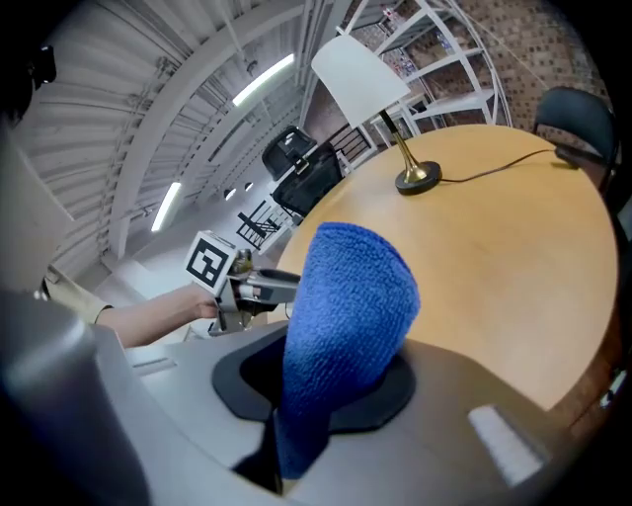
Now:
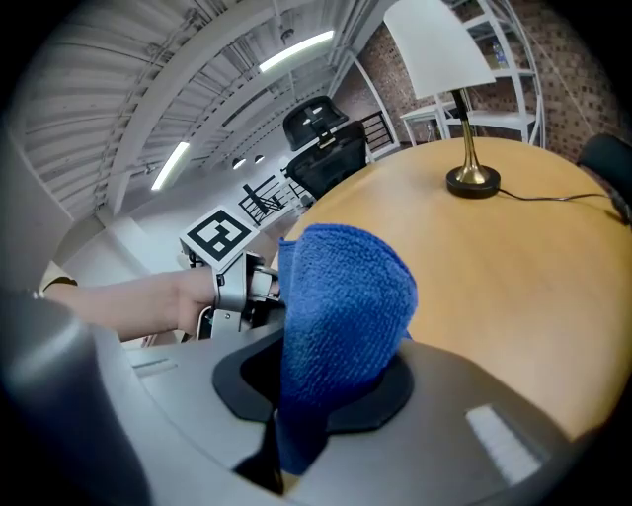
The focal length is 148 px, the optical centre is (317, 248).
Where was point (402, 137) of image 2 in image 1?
[378, 140]
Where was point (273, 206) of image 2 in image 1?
[269, 228]
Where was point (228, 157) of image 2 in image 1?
[219, 189]
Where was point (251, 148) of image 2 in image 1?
[239, 177]
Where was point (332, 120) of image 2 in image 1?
[303, 147]
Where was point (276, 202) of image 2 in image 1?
[272, 224]
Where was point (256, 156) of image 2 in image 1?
[245, 184]
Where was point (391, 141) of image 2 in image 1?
[368, 146]
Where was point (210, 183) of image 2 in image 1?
[206, 216]
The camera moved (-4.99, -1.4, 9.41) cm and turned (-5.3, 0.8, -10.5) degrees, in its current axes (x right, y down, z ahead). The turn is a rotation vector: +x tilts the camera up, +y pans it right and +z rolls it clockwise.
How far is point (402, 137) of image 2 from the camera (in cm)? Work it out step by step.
In image 1: (378, 140)
Lens distortion: too large to triangulate
Depth ≈ 255.9 cm
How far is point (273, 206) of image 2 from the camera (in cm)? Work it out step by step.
In image 1: (269, 228)
Lens distortion: small
Without the rotation = (269, 228) rotated by (5.3, -0.8, 10.5) degrees = (272, 205)
Shift in x = 272 - 273 = -1 px, too small to triangulate
Depth ≈ 393.1 cm
